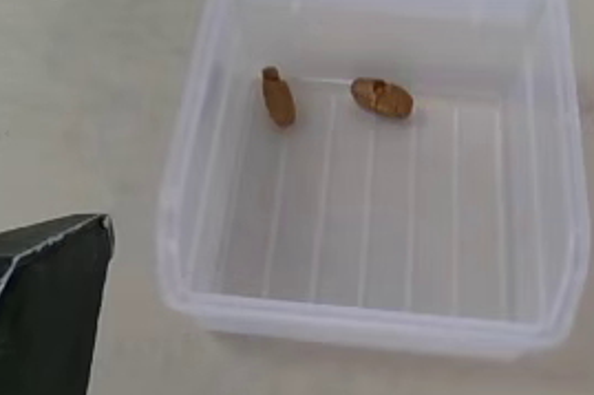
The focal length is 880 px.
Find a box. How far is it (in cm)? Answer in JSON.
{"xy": [391, 153], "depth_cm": 27.1}
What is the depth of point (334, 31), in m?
0.28
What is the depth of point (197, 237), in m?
0.24
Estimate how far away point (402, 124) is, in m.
0.28
